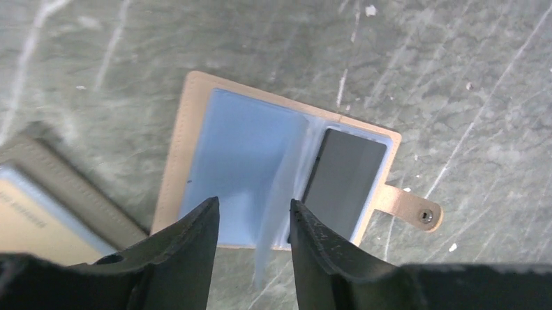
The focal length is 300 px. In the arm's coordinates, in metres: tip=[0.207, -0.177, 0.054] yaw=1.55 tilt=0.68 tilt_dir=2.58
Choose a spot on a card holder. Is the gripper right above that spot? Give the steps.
Card holder: at (266, 150)
Spot straight below the gripper: (228, 175)
Offset right in the image ≈ 0.025 m
Offset up in the image ≈ 0.016 m
Image right, in the arm's axes = (cos(yaw), sin(yaw)) = (cos(1.55), sin(1.55)) = (0.021, 1.000)
Image up, in the arm's axes = (-sin(yaw), cos(yaw)) = (-1.000, 0.021)
Move = offset right × image right + offset up × image up = 0.025 × (0.021, 1.000) + 0.016 × (-1.000, 0.021) = (-0.015, 0.025) m
Goal = tip + move = (0.207, -0.177) + (-0.015, 0.025) = (0.192, -0.152) m
Distance to move = √((-0.015)² + 0.025²) = 0.029 m
Lined up (within 0.02 m)? 0.029 ≥ 0.02, so no
